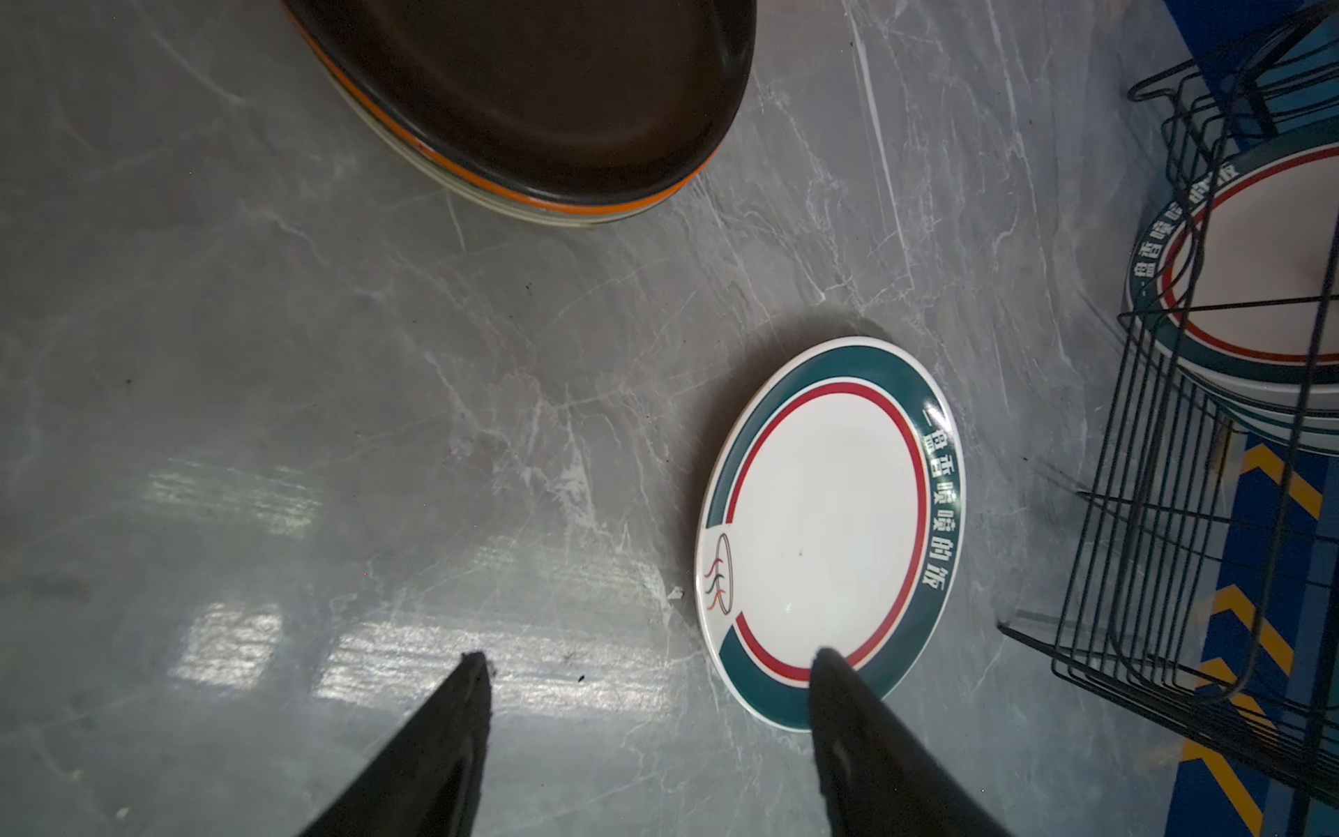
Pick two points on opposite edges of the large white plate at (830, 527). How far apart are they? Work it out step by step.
True size ≈ 17.6 cm
Opposite edges: (802, 729), (856, 338)
Apparent size = √((856 − 802)² + (729 − 338)²) = 395 px
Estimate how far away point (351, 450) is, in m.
0.152
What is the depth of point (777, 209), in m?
0.221
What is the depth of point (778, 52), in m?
0.215
